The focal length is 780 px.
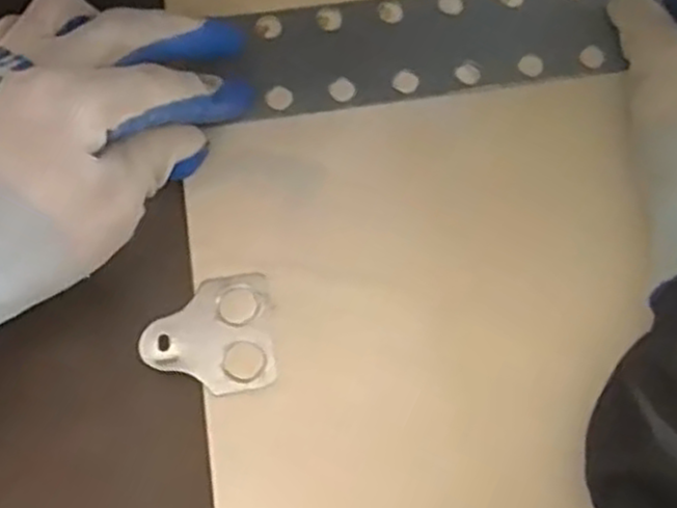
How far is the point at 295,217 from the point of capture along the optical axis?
34.0 cm

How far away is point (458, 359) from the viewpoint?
307 millimetres

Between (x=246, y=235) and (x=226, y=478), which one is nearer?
(x=226, y=478)

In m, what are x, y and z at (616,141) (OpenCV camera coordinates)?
(0.120, -0.048, 0.335)

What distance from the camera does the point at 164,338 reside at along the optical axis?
32.1cm

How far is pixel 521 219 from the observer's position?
0.33 meters

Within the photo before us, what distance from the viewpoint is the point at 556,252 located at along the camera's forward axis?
0.32m

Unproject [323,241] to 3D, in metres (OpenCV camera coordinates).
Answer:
(-0.006, -0.005, 0.334)

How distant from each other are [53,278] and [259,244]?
83 mm

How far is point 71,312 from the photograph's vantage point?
0.32 m

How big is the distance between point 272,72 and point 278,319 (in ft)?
0.40

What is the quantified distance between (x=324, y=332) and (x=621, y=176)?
0.14m

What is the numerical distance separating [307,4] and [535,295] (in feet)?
0.61

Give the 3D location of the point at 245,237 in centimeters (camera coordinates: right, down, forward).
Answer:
(-4.0, -0.7, 33.8)

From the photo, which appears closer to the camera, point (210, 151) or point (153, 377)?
point (153, 377)

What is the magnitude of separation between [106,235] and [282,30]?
0.14 meters

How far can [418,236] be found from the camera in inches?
12.99

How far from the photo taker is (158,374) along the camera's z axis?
31.6 centimetres

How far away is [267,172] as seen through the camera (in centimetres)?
34.9
